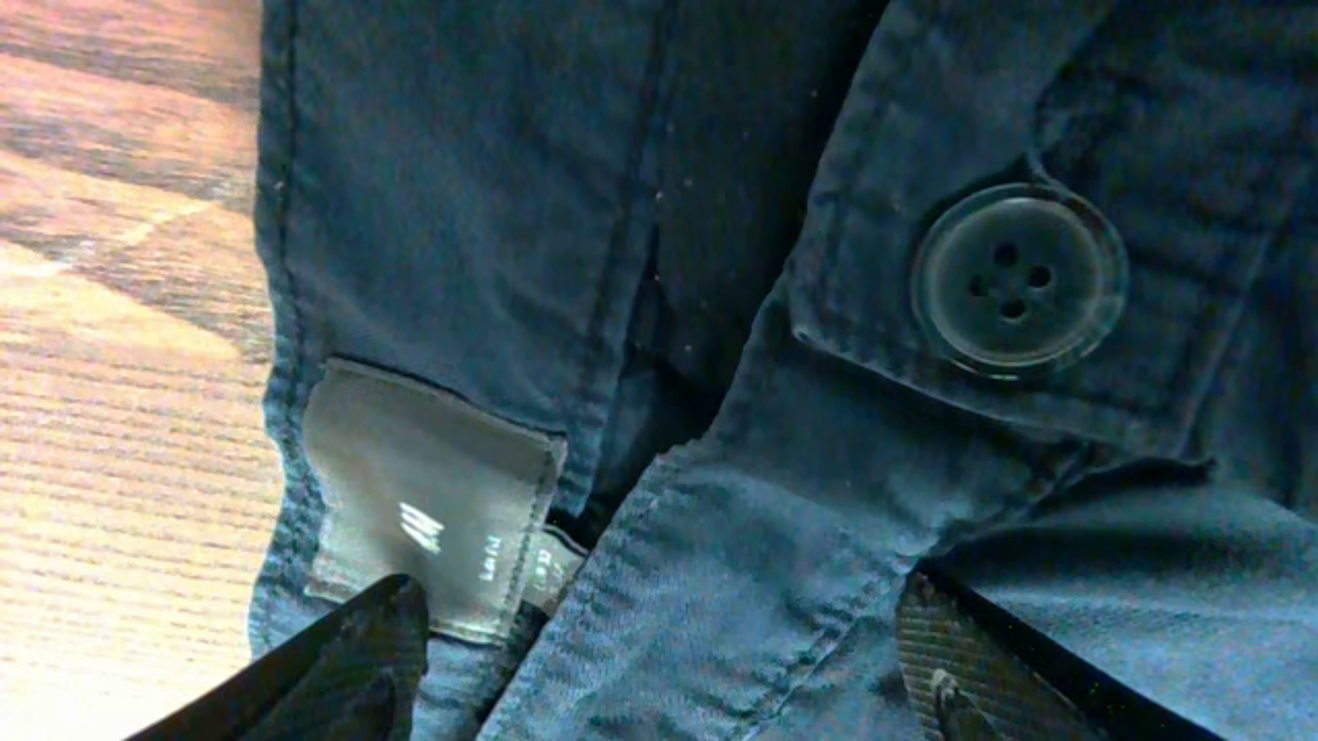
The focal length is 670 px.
> With the gripper fingers opening to 1.6 inches, is the round dark plastic button at pixel (1018,278) too wide to fit between them?
No.
> To bring the garment at pixel (602,198) to the round dark plastic button at pixel (1018,278), should the robot move it toward the left or the right side of the image?
Right.
> Using the round dark plastic button at pixel (1018,278) as the anchor, say whether the grey sewn-in label at pixel (437,474) is right or left of it in the image.
Left.
> Picture-wise, is the round dark plastic button at pixel (1018,278) up or down from the grey sewn-in label at pixel (437,474)?
Up.
> For the garment at pixel (602,198) to reach the grey sewn-in label at pixel (437,474), which vertical direction in the image does it need to move?
Down.
